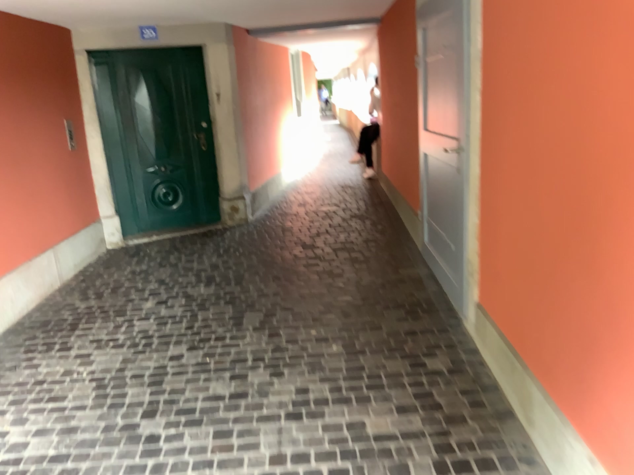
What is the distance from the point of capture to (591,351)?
66.1 inches

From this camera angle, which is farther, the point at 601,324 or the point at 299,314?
the point at 299,314

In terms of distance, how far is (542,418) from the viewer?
6.84 ft

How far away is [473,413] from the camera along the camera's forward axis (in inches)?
94.3

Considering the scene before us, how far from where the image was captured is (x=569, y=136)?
5.72ft

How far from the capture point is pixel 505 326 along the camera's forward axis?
2.54 metres

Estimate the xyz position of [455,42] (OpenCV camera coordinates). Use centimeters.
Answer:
(81, -110, 298)

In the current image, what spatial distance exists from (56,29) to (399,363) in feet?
12.3

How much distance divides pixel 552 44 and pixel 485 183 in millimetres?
943

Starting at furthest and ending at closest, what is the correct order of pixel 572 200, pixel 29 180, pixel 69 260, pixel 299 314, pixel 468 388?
pixel 69 260, pixel 29 180, pixel 299 314, pixel 468 388, pixel 572 200

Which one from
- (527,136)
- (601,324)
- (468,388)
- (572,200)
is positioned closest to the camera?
(601,324)

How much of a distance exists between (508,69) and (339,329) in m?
1.79

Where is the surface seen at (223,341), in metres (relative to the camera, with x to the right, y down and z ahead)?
(-0.54, 0.64, 3.26)

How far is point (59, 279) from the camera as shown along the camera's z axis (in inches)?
169

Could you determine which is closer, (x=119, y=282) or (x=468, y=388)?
(x=468, y=388)

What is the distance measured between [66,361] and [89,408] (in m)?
0.63

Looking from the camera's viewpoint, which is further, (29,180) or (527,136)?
(29,180)

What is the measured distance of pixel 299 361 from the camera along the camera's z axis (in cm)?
297

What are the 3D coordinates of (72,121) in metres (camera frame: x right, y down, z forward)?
(-2.12, -1.03, 4.70)

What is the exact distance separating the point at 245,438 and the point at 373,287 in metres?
1.88

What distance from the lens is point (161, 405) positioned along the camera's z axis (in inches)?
103

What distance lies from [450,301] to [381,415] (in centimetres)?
136

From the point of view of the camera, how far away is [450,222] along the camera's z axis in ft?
11.2
